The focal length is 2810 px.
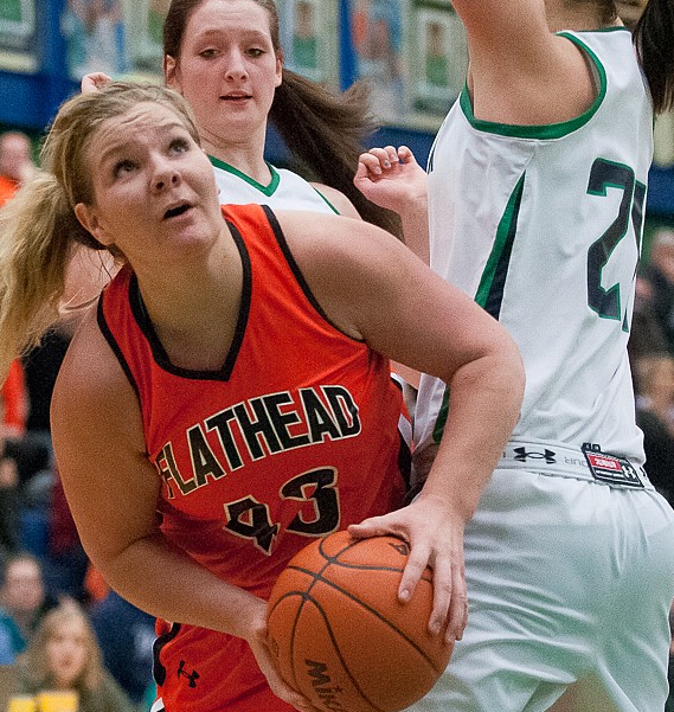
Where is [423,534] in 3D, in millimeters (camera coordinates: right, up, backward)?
(137, -283, -4444)

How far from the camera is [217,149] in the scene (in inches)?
254

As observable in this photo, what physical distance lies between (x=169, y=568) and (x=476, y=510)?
630mm

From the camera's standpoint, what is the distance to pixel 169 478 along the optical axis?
4.97 meters

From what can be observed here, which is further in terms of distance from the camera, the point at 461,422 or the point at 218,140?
the point at 218,140

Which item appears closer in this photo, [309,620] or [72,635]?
[309,620]

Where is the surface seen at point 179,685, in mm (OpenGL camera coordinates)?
(-314, -657, -5596)

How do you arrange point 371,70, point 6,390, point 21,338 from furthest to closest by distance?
point 371,70 > point 6,390 > point 21,338

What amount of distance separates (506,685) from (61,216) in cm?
133

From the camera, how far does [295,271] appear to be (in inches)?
191

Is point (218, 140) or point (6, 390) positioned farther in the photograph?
point (6, 390)

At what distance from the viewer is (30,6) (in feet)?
67.0

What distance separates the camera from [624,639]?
4.83 m

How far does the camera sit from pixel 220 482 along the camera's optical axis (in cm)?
490

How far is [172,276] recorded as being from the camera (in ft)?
15.8

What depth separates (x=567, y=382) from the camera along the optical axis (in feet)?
16.0

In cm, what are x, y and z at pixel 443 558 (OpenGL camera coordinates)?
(17, -32, -443)

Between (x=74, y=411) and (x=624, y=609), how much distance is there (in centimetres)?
101

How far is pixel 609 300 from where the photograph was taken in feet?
16.3

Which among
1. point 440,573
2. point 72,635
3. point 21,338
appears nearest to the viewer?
point 440,573

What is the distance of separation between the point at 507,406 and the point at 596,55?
2.43 ft

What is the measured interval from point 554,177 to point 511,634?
826 mm

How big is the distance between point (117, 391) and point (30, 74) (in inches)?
629
